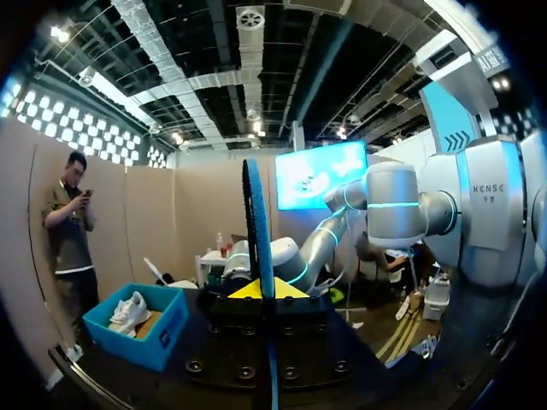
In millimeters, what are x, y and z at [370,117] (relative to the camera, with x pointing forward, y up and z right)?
(5989, 3817, 4103)

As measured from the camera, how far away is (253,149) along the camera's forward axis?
313.33 inches

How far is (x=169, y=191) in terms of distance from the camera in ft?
7.846

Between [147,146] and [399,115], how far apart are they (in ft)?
33.346

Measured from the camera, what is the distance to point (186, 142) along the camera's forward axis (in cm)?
711.4

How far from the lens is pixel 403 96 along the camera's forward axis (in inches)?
157.66

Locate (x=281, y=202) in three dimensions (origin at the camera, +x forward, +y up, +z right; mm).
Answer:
(2073, 83, 114)

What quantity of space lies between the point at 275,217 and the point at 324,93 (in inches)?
207.64

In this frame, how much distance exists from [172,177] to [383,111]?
25.518 ft

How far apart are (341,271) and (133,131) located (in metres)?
7.594

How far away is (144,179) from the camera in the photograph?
205.1cm

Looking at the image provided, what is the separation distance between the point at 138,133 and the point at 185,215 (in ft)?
18.294

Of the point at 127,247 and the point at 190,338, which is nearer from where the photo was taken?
the point at 190,338

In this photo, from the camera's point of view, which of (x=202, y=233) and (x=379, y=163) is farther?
(x=202, y=233)

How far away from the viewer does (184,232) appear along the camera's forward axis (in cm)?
243.5

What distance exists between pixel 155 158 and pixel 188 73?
4295 millimetres

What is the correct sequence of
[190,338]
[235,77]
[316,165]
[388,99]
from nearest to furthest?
[190,338] < [316,165] < [235,77] < [388,99]

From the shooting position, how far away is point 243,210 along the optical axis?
2317 mm

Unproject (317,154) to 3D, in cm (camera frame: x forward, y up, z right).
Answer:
(173.6, 55.9, 46.5)

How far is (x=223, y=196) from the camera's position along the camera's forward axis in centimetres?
235.4

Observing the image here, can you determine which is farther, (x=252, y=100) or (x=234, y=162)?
(x=252, y=100)

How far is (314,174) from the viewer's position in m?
1.788

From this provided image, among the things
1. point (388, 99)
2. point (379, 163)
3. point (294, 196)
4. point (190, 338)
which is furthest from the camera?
point (388, 99)
